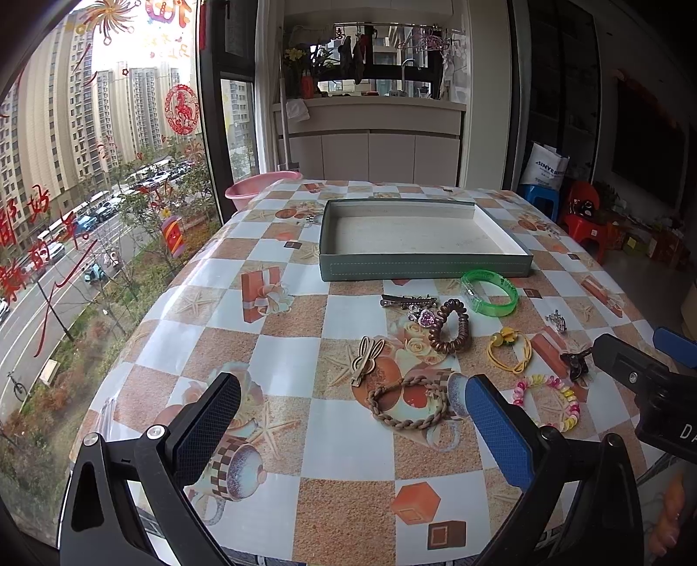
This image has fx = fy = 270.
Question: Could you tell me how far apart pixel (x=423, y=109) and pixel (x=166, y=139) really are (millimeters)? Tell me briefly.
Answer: Straight-line distance, pixel (x=423, y=109) to pixel (x=166, y=139): 1369 mm.

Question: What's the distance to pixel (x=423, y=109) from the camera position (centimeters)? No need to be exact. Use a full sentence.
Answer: Pixel (x=423, y=109) appears at a camera distance of 127 cm.

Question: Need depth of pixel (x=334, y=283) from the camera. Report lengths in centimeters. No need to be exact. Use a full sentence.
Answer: Along the camera's viewing axis, pixel (x=334, y=283) is 32 cm out.

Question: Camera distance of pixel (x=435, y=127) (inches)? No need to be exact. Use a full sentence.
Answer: Looking through the camera, pixel (x=435, y=127) is about 53 in away.

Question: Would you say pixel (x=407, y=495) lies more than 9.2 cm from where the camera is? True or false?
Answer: true

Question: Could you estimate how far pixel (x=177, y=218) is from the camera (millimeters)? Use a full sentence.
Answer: Seen from the camera, pixel (x=177, y=218) lies at a depth of 930 mm.

